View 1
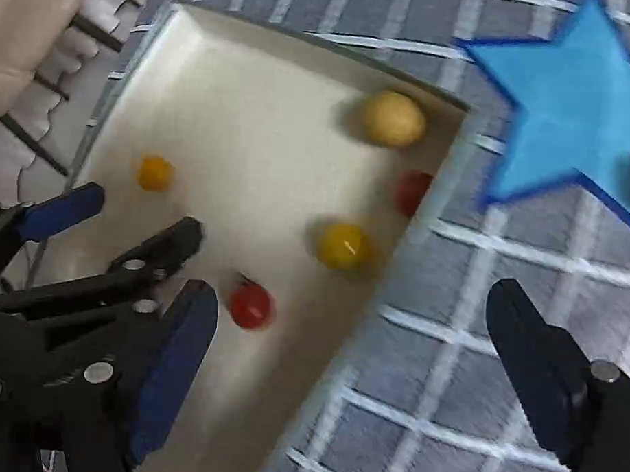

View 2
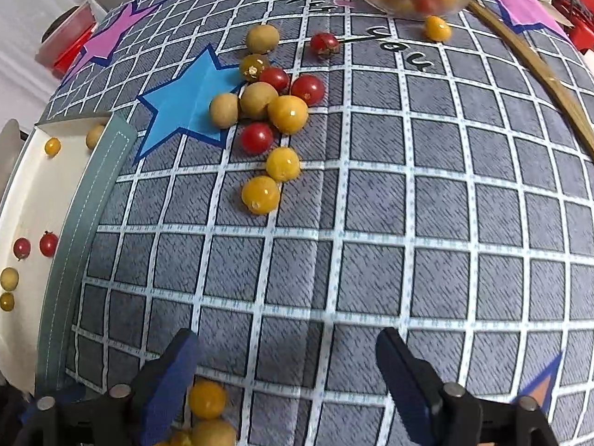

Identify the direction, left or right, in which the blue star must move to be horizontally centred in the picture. right
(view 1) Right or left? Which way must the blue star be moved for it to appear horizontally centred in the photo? left
